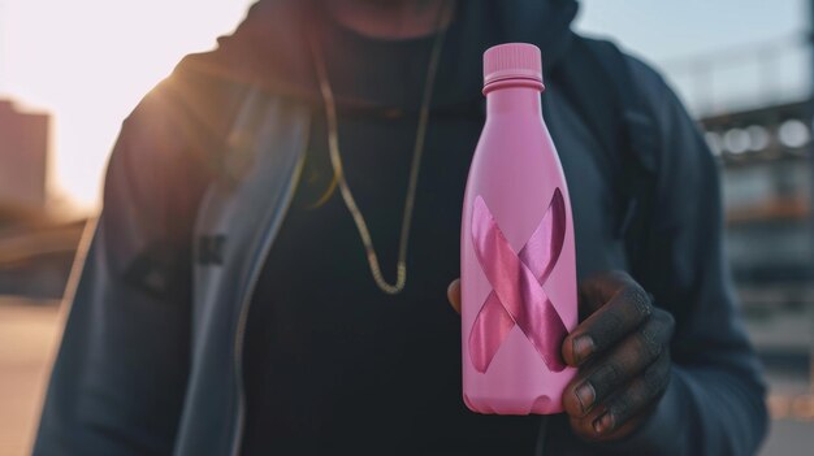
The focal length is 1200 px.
what depth is the pink water bottle at
1: 389 mm 2: 729 mm
Answer: 2
What width must the gripper clear to close on the pink water bottle?
1: 69 mm 2: 9 mm 3: 35 mm 4: 18 mm
Answer: 1
Find the real distance, not the image one, between the bottle cap seen at <512, 63> and the pink water bottle seen at <515, 248>.
1: 299 mm 2: 115 mm 3: 72 mm 4: 186 mm
Answer: 2
What's the physical length of the pink water bottle?
1: 436 mm 2: 227 mm
Answer: 2
